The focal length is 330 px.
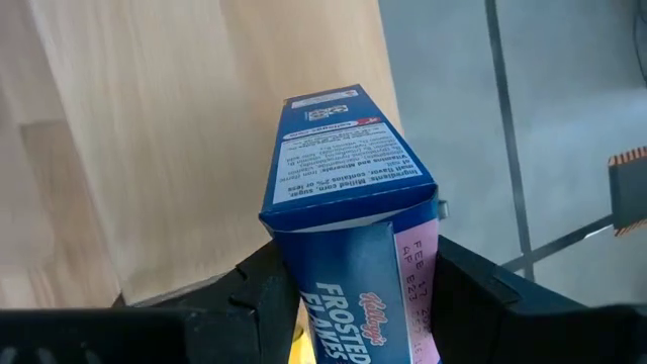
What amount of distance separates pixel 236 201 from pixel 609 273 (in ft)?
8.694

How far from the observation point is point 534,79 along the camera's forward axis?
1730 millimetres

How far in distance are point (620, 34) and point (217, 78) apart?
270.2cm

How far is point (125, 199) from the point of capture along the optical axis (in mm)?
175

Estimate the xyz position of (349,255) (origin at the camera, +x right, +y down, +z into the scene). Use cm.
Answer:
(0.5, 1.7, 7.6)

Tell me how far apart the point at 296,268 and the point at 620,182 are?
2.697 meters

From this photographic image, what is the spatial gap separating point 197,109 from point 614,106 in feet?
8.563

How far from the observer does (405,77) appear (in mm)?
1419

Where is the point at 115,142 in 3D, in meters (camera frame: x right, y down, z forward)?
(-0.113, -0.021, 0.172)

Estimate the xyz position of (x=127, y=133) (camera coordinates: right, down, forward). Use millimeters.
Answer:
(-108, -26, 174)

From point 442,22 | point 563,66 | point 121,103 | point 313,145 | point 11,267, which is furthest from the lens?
point 563,66

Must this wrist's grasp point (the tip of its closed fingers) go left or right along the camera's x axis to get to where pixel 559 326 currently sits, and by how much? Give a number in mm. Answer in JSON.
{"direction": "right", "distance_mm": 21}

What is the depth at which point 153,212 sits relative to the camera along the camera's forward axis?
0.593ft

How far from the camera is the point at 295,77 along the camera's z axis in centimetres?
20.7

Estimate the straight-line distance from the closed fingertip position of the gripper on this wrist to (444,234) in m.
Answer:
1.540

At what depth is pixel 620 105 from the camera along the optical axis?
202.1 cm

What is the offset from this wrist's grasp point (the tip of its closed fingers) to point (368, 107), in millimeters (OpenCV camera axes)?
(5, -49, 23)

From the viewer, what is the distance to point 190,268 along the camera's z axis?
18.9cm

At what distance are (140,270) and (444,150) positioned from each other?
1494 millimetres

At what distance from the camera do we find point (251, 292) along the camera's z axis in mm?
64

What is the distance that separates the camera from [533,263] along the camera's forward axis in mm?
1778

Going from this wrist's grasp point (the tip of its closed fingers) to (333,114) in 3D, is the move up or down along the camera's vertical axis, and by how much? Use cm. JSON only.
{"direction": "up", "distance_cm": 4.6}

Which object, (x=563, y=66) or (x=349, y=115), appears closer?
(x=349, y=115)

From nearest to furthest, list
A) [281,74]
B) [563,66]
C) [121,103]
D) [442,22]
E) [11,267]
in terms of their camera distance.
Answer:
[121,103]
[281,74]
[11,267]
[442,22]
[563,66]

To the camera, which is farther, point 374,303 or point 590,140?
point 590,140

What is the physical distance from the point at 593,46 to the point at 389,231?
252.2cm
